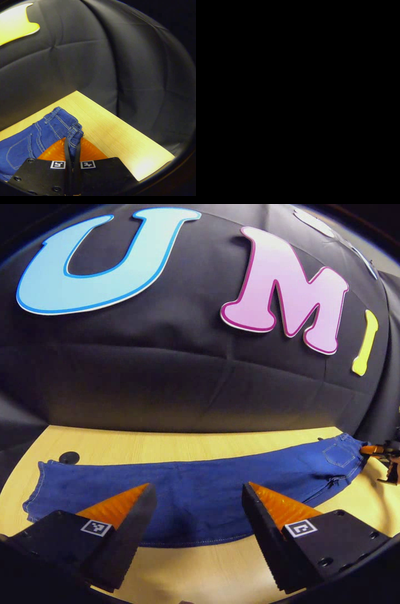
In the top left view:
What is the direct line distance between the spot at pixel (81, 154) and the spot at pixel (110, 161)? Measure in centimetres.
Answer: 3.8
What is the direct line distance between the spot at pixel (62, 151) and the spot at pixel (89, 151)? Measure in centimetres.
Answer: 3.5
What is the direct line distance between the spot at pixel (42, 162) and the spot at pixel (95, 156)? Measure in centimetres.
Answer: 5.8
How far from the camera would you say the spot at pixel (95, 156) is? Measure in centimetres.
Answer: 8.2
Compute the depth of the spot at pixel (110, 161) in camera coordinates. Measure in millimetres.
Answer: 67
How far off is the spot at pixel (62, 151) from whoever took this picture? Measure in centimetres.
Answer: 8.6
